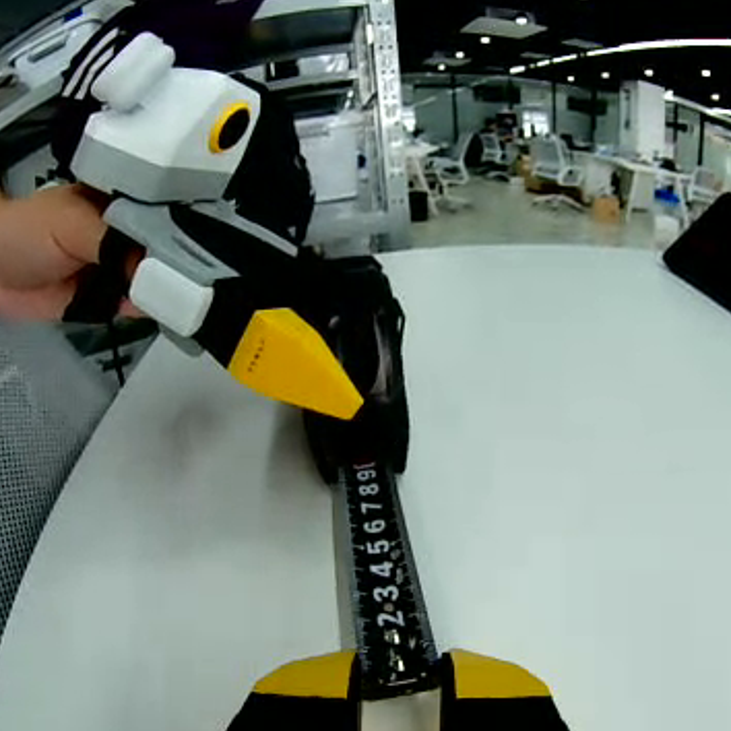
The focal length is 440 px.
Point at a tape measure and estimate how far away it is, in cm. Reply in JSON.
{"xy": [393, 637], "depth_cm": 11.7}
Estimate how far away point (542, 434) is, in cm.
22.8
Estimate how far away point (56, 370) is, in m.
0.249
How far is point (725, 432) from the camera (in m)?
0.215
